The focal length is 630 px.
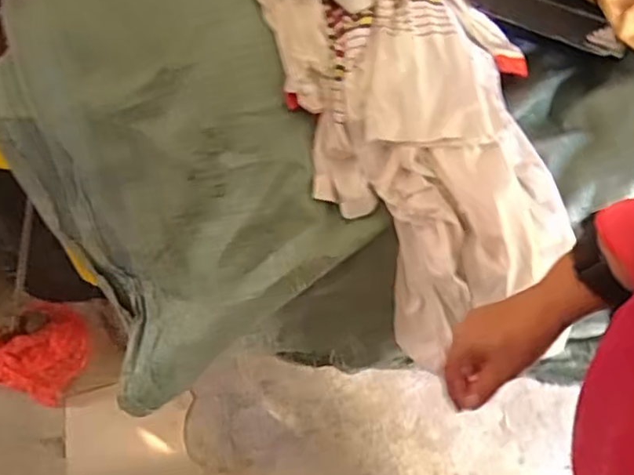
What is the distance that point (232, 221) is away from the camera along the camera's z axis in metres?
0.78

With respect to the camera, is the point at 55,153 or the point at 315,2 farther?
the point at 55,153

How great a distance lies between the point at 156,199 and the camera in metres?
0.81

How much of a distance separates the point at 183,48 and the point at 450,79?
30.8cm

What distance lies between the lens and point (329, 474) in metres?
1.25

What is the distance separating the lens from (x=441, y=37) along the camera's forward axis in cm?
72.2

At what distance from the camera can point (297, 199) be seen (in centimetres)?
74.5

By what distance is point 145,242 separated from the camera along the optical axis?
0.84 meters

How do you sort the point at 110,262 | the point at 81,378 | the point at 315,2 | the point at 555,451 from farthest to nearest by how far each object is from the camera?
the point at 81,378, the point at 555,451, the point at 110,262, the point at 315,2

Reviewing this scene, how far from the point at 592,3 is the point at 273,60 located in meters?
0.38

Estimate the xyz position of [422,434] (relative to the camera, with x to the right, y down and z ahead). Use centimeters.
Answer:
(21.2, 38.3, 128.9)

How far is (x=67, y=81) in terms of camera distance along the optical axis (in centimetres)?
75.4

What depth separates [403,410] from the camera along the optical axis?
1.32 meters

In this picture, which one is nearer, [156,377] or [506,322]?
[506,322]

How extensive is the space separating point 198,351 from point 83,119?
0.32 metres

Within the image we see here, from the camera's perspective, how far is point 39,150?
784mm

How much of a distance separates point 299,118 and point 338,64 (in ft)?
0.27

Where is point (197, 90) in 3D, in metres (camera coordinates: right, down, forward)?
(-0.135, -0.170, 0.724)

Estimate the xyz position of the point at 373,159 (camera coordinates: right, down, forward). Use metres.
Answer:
(0.065, -0.089, 0.705)

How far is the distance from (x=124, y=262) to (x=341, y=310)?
29.6cm

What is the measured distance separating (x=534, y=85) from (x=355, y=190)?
0.856ft

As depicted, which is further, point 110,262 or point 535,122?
point 110,262

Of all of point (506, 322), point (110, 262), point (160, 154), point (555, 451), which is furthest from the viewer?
point (555, 451)
